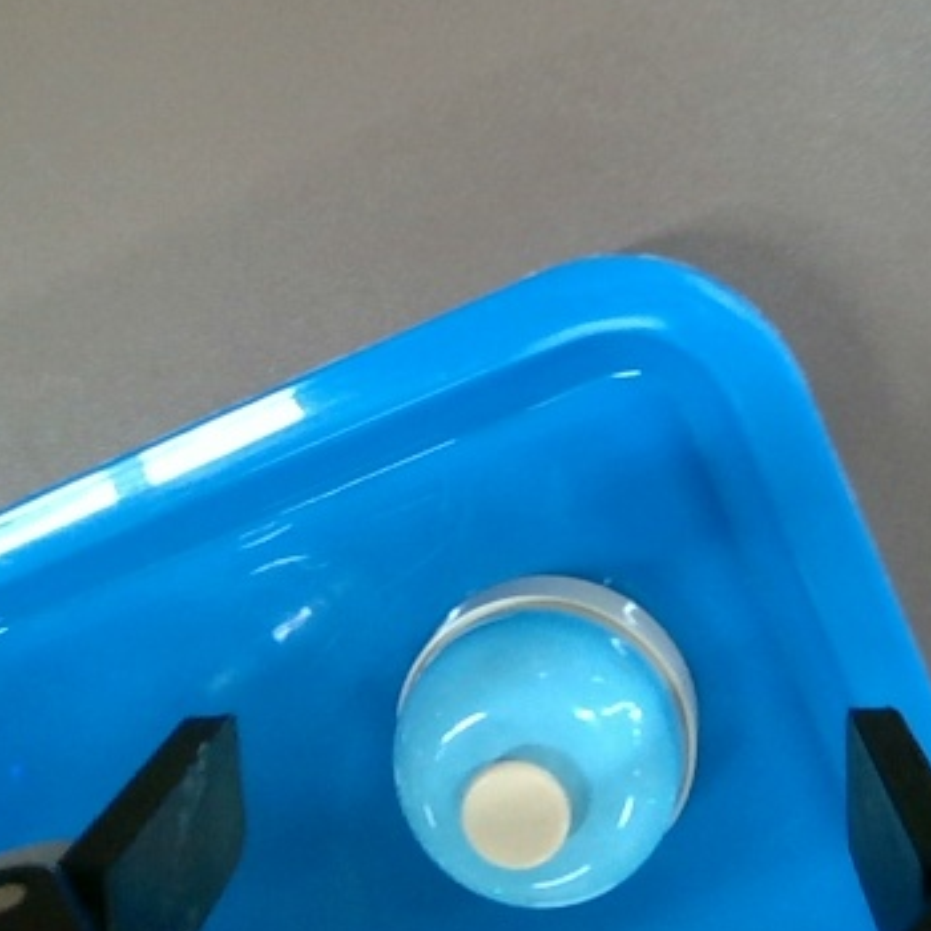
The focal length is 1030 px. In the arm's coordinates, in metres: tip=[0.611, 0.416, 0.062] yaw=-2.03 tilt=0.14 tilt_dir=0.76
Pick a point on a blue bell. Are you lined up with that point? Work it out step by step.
Blue bell: pixel (549, 740)
Spot straight below the gripper: (576, 652)
Offset right in the picture ≈ -0.004 m
Offset up in the picture ≈ -0.014 m
Picture right, in the arm's axes = (cos(yaw), sin(yaw)) = (cos(-2.03), sin(-2.03)) = (-0.443, -0.896)
Picture up, in the arm's axes = (-sin(yaw), cos(yaw)) = (0.896, -0.443)
Move = offset right × picture right + offset up × picture up = -0.004 × (-0.443, -0.896) + (-0.014) × (0.896, -0.443) = (-0.011, 0.010) m
New position = tip + move = (0.611, 0.416) + (-0.011, 0.010) = (0.600, 0.426) m
Distance to move = √((-0.011)² + 0.010²) = 0.015 m
Lined up (within 0.02 m)? 0.015 < 0.02, so yes
